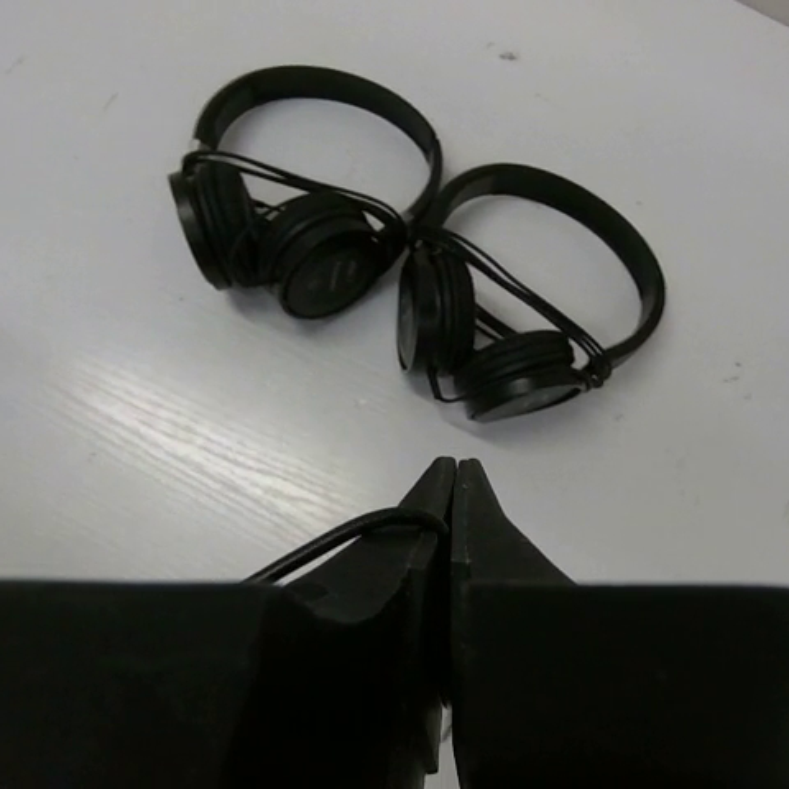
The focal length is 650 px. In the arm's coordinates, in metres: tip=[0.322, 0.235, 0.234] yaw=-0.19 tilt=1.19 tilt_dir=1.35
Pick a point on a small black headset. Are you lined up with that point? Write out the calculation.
Small black headset: pixel (523, 373)
Spot straight below the gripper: (436, 546)
Error right in the picture ≈ 0.040 m
Error up in the picture ≈ 0.080 m
Picture right, in the arm's axes = (cos(yaw), sin(yaw)) = (cos(-0.19), sin(-0.19)) = (0.982, -0.189)
Picture up, in the arm's axes = (-sin(yaw), cos(yaw)) = (0.189, 0.982)
Move = error right · picture right + error up · picture up = 0.040 · (0.982, -0.189) + 0.080 · (0.189, 0.982) = (0.054, 0.071) m
New position = tip + move = (0.322, 0.235) + (0.054, 0.071) = (0.376, 0.306) m
Distance to move = √(0.054² + 0.071²) = 0.089 m
Lined up (within 0.02 m)? 0.089 ≥ 0.02, so no
